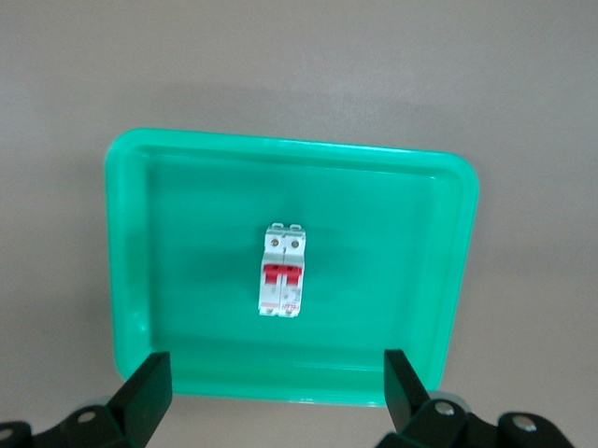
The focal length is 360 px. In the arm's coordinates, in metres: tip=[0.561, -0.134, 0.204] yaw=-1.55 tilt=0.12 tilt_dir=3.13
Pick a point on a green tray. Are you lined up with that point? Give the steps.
Green tray: at (385, 214)
Going straight down, the gripper lands at: (287, 254)
Gap right in the picture: about 0.095 m
Gap up in the picture: about 0.023 m
Picture right, in the arm's axes = (cos(yaw), sin(yaw)) = (cos(-1.55), sin(-1.55)) = (0.021, -1.000)
Picture up, in the arm's axes = (-sin(yaw), cos(yaw)) = (1.000, 0.021)
Move = gap right * picture right + gap up * picture up = 0.095 * (0.021, -1.000) + 0.023 * (1.000, 0.021) = (0.025, -0.095) m
Target = tip + move = (0.561, -0.134) + (0.025, -0.095) = (0.586, -0.229) m
Distance to move = sqrt(0.025^2 + (-0.095)^2) = 0.098 m
Lined up (within 0.02 m)? 0.098 >= 0.02, so no
